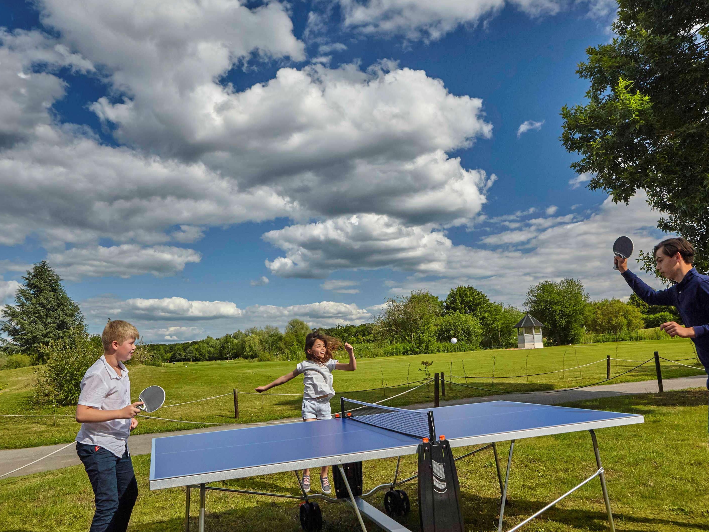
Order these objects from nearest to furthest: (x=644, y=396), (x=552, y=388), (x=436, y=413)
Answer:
1. (x=436, y=413)
2. (x=644, y=396)
3. (x=552, y=388)

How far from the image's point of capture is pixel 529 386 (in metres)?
18.1

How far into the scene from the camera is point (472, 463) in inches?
300

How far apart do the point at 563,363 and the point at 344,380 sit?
13202 millimetres

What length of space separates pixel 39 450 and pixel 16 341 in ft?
139

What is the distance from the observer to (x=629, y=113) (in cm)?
1062

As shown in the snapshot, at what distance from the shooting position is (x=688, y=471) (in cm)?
638

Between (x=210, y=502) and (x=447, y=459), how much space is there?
14.4 ft

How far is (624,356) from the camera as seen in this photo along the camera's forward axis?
30.2m

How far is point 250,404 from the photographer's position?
1771cm

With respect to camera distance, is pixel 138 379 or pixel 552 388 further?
pixel 138 379

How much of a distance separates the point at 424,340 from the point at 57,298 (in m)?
37.9

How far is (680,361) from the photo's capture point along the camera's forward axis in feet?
79.0

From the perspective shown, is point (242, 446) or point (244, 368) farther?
point (244, 368)

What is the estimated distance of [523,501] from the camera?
570 centimetres

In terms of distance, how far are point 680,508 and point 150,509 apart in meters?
6.24

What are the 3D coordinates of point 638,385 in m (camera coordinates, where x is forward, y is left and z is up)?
(16.10, -9.46, -3.99)

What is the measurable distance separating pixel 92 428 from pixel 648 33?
523 inches

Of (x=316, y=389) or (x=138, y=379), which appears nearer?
(x=316, y=389)

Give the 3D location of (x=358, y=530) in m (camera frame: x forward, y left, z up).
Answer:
(5.22, -0.04, -2.84)

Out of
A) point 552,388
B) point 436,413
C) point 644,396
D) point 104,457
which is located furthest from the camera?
point 552,388

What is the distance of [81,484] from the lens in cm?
763

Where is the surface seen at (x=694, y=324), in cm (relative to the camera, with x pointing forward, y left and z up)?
(424, -299, -52)
